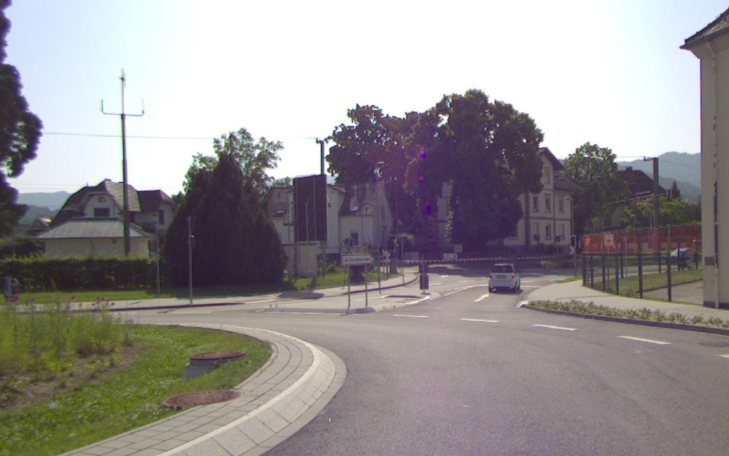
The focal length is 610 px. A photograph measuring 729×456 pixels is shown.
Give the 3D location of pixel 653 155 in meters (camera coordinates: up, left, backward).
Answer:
(7.10, -29.40, -59.91)

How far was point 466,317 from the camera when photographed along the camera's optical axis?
50.4ft

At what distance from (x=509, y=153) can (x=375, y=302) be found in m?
47.7

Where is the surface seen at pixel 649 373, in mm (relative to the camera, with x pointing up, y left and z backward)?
(-1823, -3731, -7597)

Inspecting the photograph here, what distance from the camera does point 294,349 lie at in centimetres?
877

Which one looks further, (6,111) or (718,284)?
(6,111)

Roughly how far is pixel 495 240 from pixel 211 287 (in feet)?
160

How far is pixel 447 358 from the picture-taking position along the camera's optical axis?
8810mm

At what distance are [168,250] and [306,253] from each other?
10.4 meters

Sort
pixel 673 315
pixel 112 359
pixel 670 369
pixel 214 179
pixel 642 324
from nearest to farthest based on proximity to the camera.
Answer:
pixel 670 369 < pixel 112 359 < pixel 642 324 < pixel 673 315 < pixel 214 179

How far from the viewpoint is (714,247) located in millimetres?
19240

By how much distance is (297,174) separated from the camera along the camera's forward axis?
40946 mm

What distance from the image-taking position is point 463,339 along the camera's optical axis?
1087 cm

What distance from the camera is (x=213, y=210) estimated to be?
36066 mm

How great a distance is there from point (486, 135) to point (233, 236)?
38.1 metres

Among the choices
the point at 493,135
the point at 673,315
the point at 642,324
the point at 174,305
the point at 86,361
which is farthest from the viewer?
the point at 493,135

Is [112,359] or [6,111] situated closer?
[112,359]

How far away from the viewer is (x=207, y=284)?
33744mm

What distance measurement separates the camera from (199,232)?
35989 mm

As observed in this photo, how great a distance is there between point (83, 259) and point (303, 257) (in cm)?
1382

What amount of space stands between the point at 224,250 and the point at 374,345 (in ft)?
87.7

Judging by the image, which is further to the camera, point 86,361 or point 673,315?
point 673,315

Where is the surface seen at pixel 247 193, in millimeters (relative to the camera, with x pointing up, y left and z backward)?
(1988, 7128, -39289)
